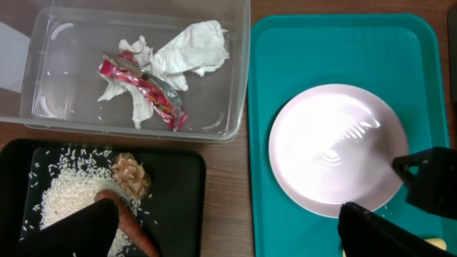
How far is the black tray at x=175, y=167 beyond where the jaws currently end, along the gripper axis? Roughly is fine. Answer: around 21 centimetres
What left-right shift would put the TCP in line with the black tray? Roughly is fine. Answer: left 8 centimetres
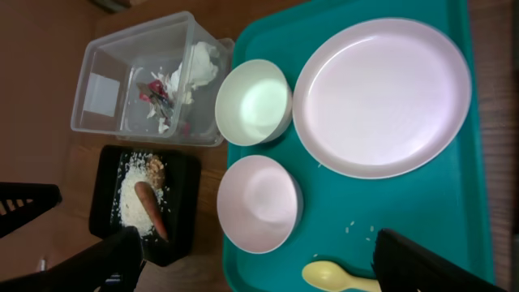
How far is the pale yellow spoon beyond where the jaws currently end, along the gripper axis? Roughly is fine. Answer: around 14 centimetres
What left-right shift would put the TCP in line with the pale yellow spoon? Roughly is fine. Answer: right 8 centimetres
